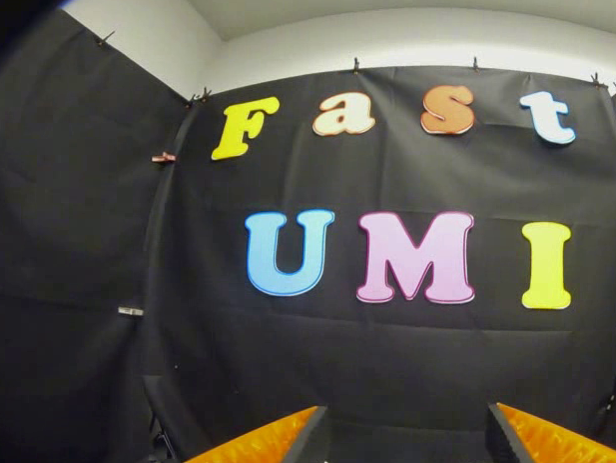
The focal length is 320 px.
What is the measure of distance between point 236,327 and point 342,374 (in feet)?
1.384

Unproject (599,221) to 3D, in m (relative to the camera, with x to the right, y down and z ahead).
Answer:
(0.929, -0.070, 0.730)

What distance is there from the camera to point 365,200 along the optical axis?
1.027m

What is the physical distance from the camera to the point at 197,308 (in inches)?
45.85

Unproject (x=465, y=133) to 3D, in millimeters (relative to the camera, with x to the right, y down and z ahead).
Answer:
(514, -407, 971)

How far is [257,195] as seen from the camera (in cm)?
117.7

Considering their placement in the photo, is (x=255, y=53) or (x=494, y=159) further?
(x=255, y=53)

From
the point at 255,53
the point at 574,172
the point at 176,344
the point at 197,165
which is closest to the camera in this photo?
the point at 574,172

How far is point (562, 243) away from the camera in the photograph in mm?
766

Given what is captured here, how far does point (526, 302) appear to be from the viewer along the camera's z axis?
0.769 meters

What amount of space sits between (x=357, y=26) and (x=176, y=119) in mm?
1045

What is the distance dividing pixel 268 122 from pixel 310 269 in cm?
71.7

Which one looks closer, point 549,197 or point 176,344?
point 549,197

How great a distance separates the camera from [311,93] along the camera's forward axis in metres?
1.239

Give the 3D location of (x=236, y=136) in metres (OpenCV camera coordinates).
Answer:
(-0.332, -0.457, 1.300)

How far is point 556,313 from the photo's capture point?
724 millimetres

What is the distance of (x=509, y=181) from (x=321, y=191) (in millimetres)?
626

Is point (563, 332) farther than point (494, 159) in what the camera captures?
No

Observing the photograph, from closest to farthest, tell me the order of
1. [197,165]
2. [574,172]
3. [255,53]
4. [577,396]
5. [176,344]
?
[577,396]
[574,172]
[176,344]
[197,165]
[255,53]

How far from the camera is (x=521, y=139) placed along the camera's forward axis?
0.895 m

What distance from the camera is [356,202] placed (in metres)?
1.036

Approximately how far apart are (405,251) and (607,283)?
0.696 meters

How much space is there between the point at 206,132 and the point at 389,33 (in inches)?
39.56
